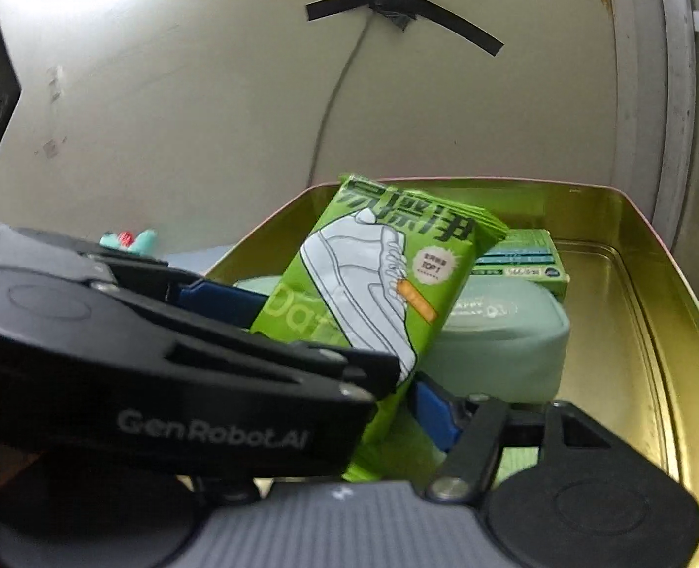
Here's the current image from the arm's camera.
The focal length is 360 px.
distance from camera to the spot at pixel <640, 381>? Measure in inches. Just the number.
6.9
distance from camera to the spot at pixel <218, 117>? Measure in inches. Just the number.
15.0
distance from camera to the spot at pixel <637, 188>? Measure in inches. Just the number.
13.0
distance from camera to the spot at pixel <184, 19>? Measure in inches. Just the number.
12.2
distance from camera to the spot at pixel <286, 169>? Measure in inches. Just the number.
16.3
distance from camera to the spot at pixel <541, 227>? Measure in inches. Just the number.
12.0
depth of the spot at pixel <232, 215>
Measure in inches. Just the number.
17.9
